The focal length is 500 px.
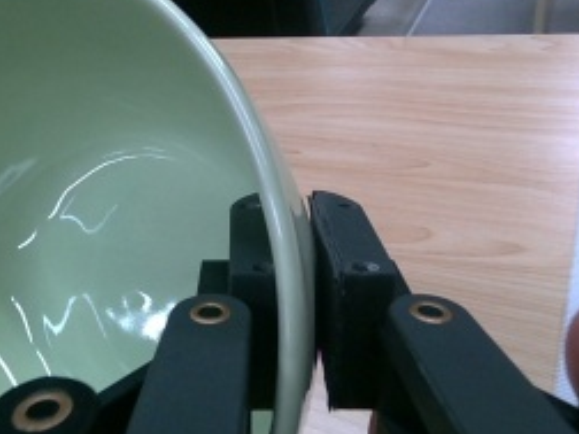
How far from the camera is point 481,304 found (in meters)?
0.267

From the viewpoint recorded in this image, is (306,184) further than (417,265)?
Yes

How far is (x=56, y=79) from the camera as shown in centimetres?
15.6

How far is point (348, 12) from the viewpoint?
5.756ft

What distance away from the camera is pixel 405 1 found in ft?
6.648

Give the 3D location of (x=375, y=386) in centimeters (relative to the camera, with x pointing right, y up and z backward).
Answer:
(1.3, -2.6, -7.9)

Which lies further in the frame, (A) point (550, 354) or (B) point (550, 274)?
(B) point (550, 274)

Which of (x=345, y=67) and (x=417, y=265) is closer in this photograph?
(x=417, y=265)

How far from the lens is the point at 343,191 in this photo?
0.351 meters

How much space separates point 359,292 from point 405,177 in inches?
11.08

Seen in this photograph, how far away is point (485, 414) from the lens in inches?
2.18

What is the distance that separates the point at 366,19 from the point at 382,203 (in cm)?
182.7

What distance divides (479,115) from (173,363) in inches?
14.31

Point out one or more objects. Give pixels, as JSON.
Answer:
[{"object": "held bowl", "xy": [19, 205]}]

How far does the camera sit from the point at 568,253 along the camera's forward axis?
278 millimetres

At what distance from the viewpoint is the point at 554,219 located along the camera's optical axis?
296 mm

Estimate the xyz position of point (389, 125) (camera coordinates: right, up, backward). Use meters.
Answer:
(0.077, 0.072, -0.393)

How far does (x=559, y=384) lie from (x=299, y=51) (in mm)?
394
